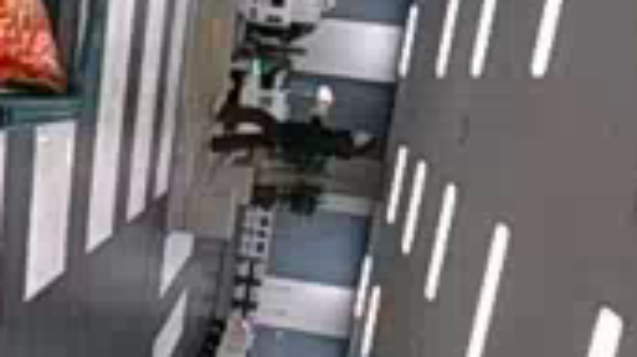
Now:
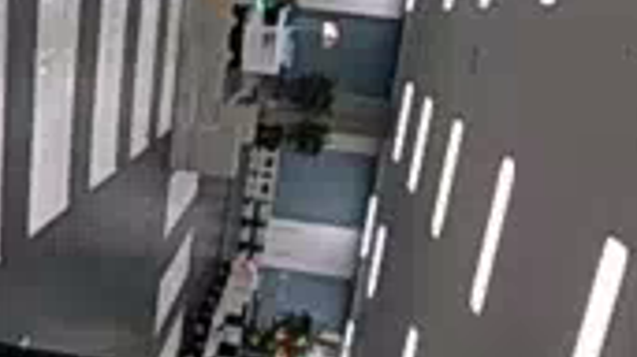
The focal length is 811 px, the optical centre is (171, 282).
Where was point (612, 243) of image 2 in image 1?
[607, 314]
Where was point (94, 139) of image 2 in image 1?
[92, 202]
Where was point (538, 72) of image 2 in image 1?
[529, 142]
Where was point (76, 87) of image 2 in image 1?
[75, 152]
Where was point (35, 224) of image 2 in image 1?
[31, 289]
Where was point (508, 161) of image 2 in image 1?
[502, 228]
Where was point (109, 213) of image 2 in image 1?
[105, 274]
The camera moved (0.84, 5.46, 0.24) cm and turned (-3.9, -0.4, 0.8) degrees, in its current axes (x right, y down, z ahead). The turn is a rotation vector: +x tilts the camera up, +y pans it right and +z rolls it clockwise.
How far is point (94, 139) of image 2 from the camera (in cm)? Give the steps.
Same point in image 1: (92, 202)
Lens distortion: small
Without the rotation = (92, 202) rotated by (3.9, 0.4, -0.8) degrees = (96, 147)
Disparity in y = 147 - 139 = 8 px, too small to triangulate
Depth ≈ 416.2 cm
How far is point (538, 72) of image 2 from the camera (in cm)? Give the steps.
Same point in image 1: (529, 142)
Lens distortion: small
Without the rotation = (529, 142) rotated by (3.9, 0.4, -0.8) degrees = (539, 79)
Disparity in y = 79 - 72 = 7 px, too small to triangulate
Depth ≈ 589.6 cm
